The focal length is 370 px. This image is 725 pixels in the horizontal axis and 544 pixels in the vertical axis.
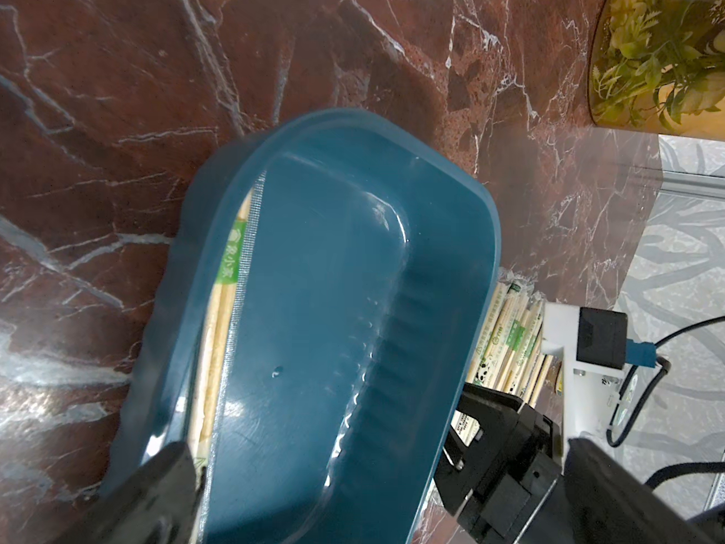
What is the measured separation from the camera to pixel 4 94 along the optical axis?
11.3cm

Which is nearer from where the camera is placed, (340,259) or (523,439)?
(340,259)

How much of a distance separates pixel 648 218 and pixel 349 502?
2.435 ft

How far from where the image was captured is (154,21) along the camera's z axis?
13.0cm

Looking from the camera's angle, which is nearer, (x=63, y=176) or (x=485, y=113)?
(x=63, y=176)

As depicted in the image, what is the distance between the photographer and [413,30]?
20.3cm

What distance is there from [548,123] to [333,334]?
0.272m

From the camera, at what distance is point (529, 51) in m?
0.281

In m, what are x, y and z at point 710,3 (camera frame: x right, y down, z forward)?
(0.290, -0.209, 0.285)

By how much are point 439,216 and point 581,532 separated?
0.155 m

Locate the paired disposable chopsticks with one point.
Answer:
(222,308)

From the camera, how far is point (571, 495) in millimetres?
91

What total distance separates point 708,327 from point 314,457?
76.4 centimetres

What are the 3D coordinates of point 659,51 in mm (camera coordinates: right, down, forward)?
(268, -187, 315)

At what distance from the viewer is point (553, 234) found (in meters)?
0.411

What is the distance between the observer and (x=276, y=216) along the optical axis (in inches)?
7.14

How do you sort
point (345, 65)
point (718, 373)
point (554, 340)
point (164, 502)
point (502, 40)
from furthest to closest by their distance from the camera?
1. point (718, 373)
2. point (502, 40)
3. point (554, 340)
4. point (345, 65)
5. point (164, 502)

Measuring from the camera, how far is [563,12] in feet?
0.977
